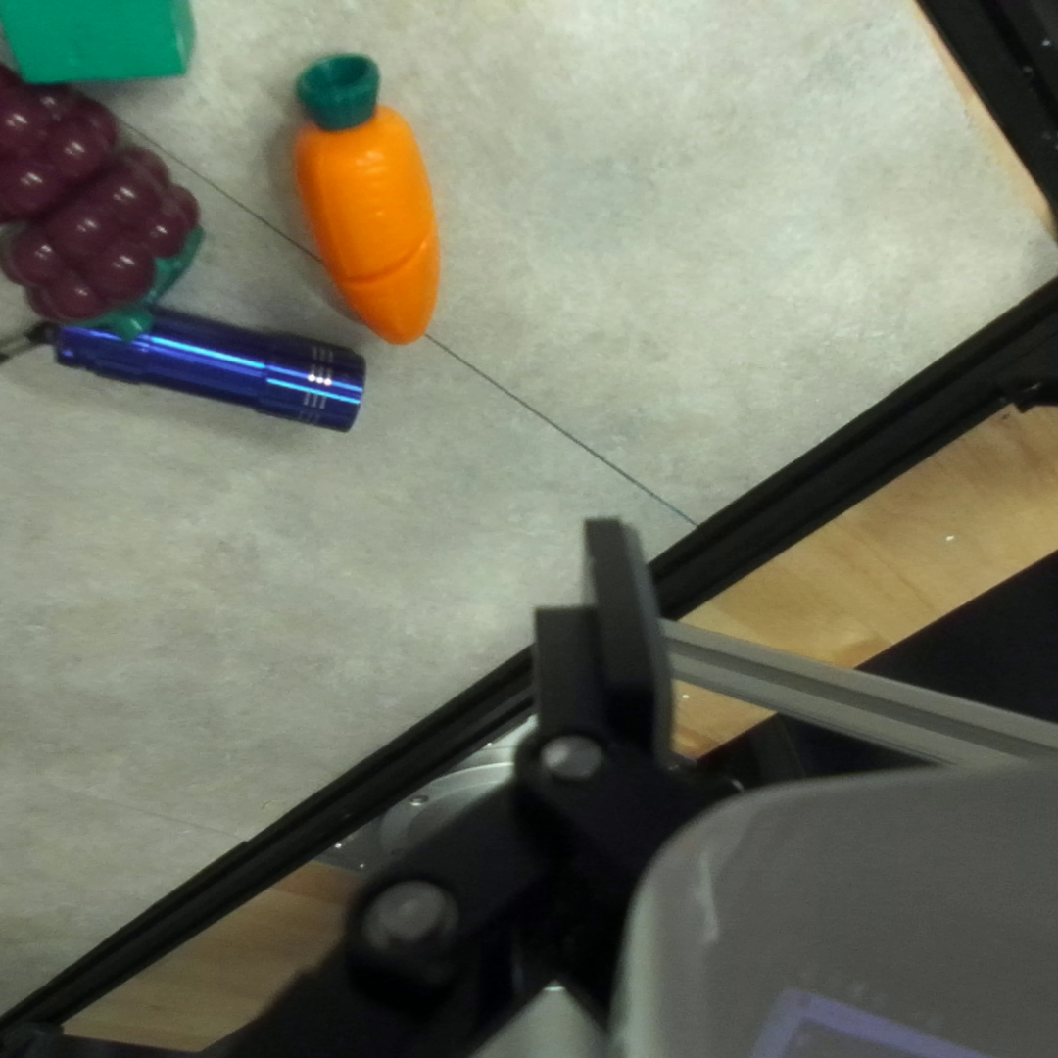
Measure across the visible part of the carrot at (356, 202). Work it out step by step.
Real size: about 3.4 cm
Opposite edges: (303, 216), (430, 184)
Size in pixels = sqrt((430 - 303)^2 + (216 - 184)^2) = 131 px
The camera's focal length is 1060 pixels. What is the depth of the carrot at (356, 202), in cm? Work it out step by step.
Depth = focal length * real size / size in pixels = 1060 * 3.4 / 131 = 27.5 cm
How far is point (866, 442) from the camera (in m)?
0.390
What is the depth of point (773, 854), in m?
0.077
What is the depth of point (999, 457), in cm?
42.6
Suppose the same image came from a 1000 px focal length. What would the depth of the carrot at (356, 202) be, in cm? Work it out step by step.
Depth = focal length * real size / size in pixels = 1000 * 3.4 / 131 = 26.0 cm
